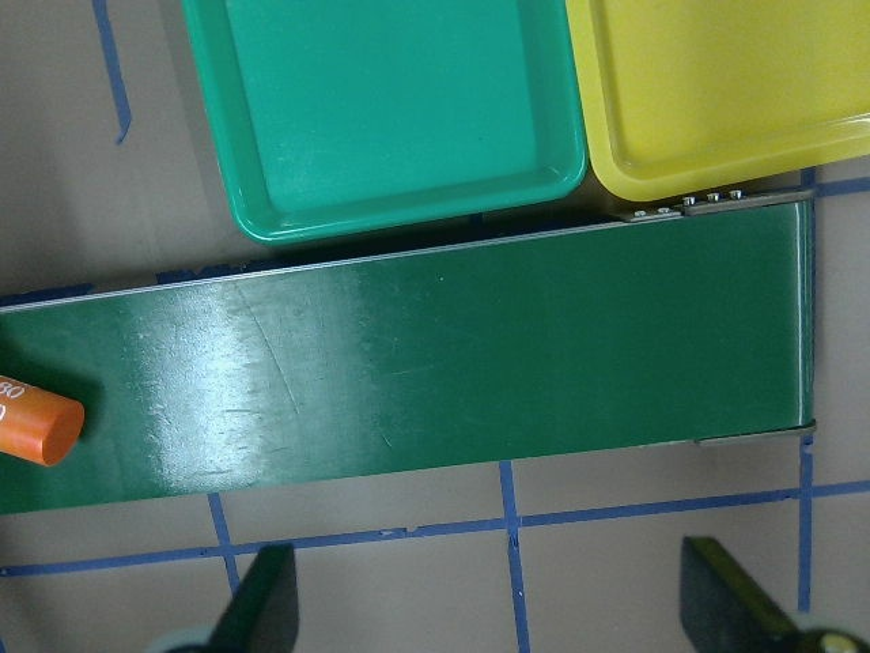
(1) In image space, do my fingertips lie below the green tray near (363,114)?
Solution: Yes.
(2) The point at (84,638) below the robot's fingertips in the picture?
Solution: Yes.
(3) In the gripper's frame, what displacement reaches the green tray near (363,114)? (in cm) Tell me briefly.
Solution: You'd move 6.5 centimetres left, 17.4 centimetres up and 30.8 centimetres forward.
